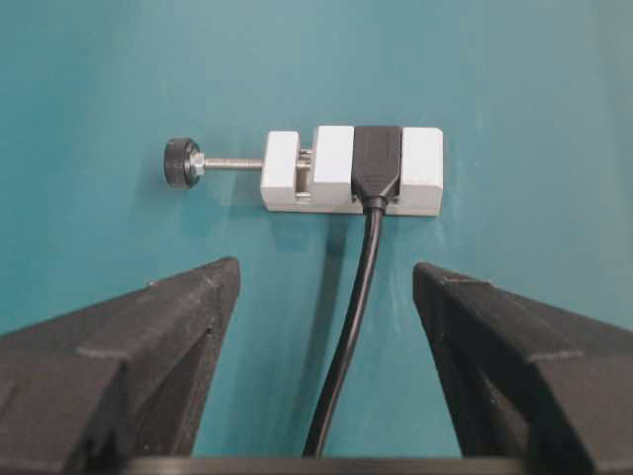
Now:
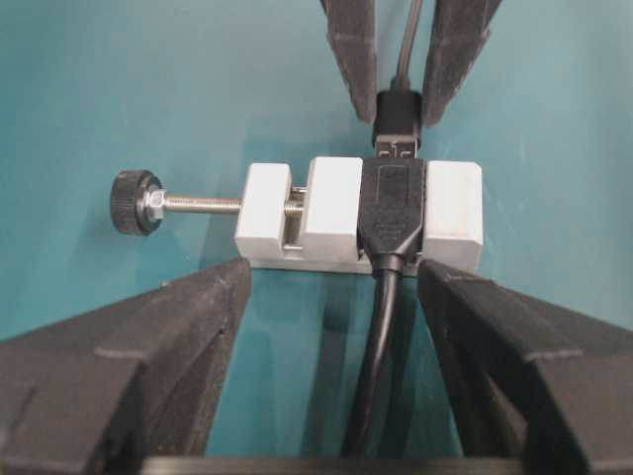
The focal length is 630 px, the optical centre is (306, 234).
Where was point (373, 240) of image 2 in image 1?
[363, 187]
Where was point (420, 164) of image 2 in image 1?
[397, 130]
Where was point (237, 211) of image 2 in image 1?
[260, 168]
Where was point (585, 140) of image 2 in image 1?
[528, 108]
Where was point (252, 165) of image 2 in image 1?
[270, 133]
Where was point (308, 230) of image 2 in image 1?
[314, 180]
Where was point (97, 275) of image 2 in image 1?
[152, 220]
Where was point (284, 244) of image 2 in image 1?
[296, 192]
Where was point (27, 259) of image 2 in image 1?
[96, 209]
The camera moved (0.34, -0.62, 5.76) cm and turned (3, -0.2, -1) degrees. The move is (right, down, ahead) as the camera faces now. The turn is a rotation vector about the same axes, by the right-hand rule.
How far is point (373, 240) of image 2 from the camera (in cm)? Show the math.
Same point in image 1: (363, 187)
Lens distortion: small
Without the rotation = (363, 187) rotated by (-3, 0.2, 1) degrees = (366, 221)
Shift in y = 221 − 240 = -19 px
Pixels from centre = 221 − 234 = -13 px
Depth = (focal length × move down − pixels from centre × move ahead) ÷ shift = (630 × (-0.62) − (-13) × 5.76) ÷ (-19) = (-390.6 − (-74.88)) ÷ (-19) = -315.72 ÷ (-19) = 16.6 cm
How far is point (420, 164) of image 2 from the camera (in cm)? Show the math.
Same point in image 1: (397, 130)
Lens distortion: small
Without the rotation = (397, 130) rotated by (-3, 0.2, 1) degrees = (400, 165)
Shift in x = 400 − 420 = -20 px
Pixels from centre = 400 − 306 = 94 px
Depth = (focal length × move right − pixels from centre × move ahead) ÷ shift = (630 × 0.34 − 94 × 5.76) ÷ (-20) = (214.2 − 541.44) ÷ (-20) = -327.24 ÷ (-20) = 16.4 cm
